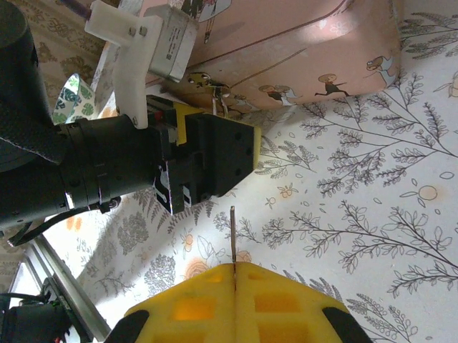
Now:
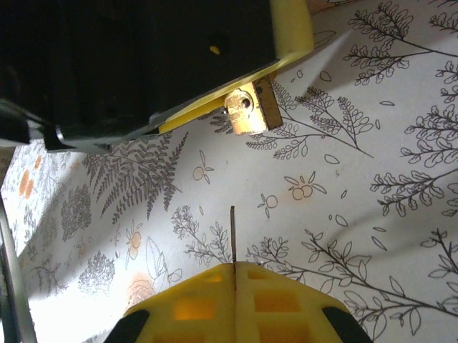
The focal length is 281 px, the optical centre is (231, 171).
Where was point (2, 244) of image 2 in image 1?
[53, 274]
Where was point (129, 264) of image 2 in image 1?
[186, 255]
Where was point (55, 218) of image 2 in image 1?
[112, 241]
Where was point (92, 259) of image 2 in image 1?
[154, 260]
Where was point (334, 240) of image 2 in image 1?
[304, 213]
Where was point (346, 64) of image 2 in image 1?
[301, 129]
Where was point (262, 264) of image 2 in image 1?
[271, 233]
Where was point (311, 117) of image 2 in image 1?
[287, 156]
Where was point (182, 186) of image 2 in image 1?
[218, 201]
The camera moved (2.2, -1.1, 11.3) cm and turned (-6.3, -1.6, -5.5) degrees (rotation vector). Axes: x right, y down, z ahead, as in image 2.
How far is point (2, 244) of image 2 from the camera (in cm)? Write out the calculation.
Match in image 1: (53, 274)
Lens distortion: small
With the camera's turn undone = (53, 274) rotated by (6.3, 1.6, 5.5) degrees = (62, 223)
Disparity in x = 62 - 2 = 60 px
Pixels from centre = 62 - 231 = -169 px
Depth = (focal length × move right - pixels from centre × move ahead) / disparity = (281 × 2.2 - (-169) × 11.3) / 60 = (618.2 - (-1909.7)) / 60 = 2527.9 / 60 = 42.1 cm
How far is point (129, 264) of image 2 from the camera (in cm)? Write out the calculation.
Match in image 1: (186, 255)
Lens distortion: small
With the camera's turn undone = (186, 255) rotated by (6.3, 1.6, 5.5) degrees = (189, 218)
Disparity in x = 189 - 129 = 60 px
Pixels from centre = 189 - 231 = -42 px
Depth = (focal length × move right - pixels from centre × move ahead) / disparity = (281 × 2.2 - (-42) × 11.3) / 60 = (618.2 - (-474.6)) / 60 = 1092.8 / 60 = 18.2 cm
